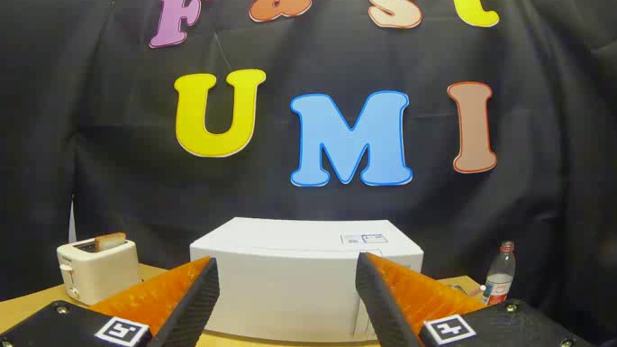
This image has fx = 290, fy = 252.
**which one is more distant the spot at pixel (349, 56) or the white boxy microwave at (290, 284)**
the spot at pixel (349, 56)

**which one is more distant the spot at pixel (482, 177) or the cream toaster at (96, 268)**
the spot at pixel (482, 177)

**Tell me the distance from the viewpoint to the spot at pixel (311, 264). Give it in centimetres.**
approximately 45.9 cm

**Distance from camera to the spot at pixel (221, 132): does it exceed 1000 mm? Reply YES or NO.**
NO

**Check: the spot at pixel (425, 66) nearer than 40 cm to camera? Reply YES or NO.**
NO

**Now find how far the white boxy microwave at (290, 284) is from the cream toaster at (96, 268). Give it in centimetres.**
approximately 44.5 cm

